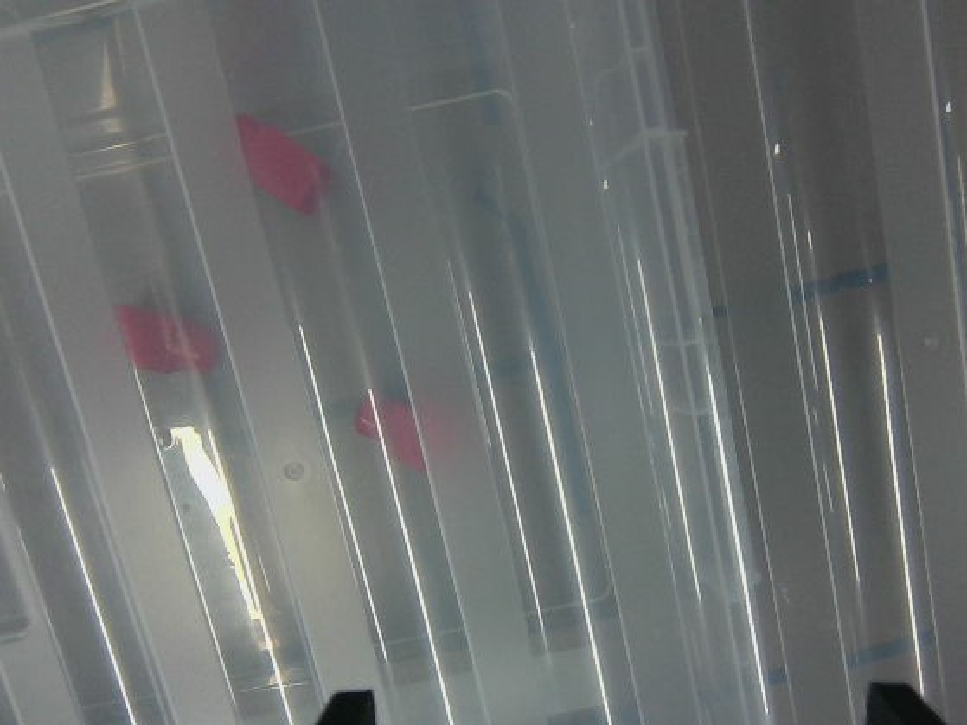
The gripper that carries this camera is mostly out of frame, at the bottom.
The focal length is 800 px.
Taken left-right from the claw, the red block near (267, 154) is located 6.9in to the left.
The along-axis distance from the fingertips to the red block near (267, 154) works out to 12.0in.
